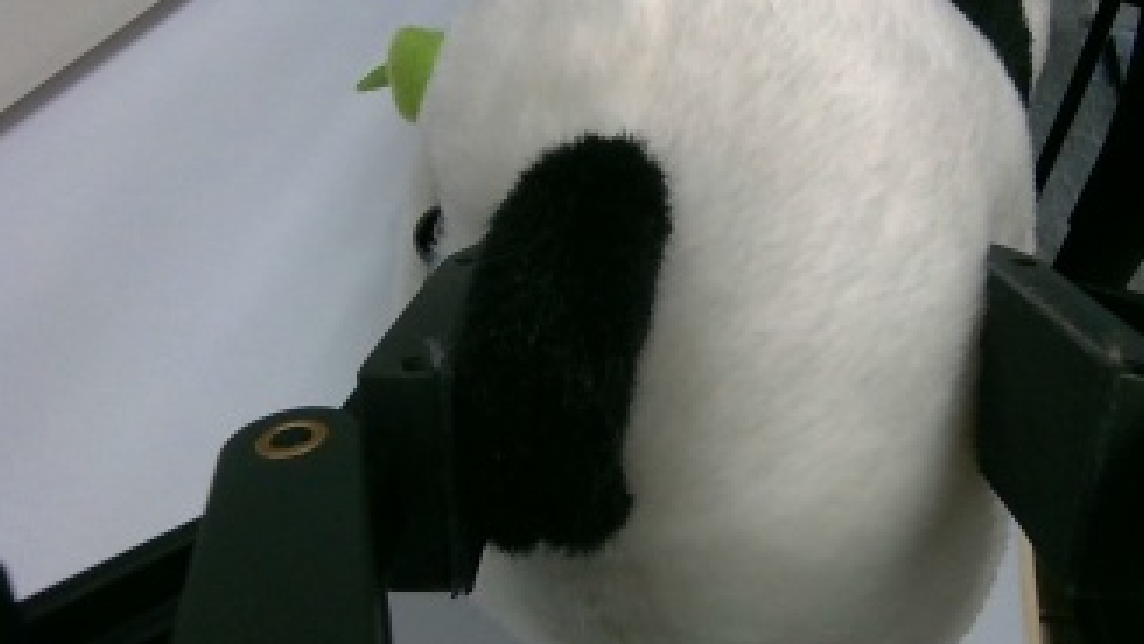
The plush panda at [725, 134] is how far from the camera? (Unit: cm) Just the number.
8.1
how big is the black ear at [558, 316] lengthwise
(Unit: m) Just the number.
0.043
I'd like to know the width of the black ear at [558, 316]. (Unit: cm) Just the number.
1.8
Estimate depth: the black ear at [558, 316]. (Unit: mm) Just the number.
74
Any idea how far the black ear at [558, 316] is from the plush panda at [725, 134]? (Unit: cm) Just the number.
2.6
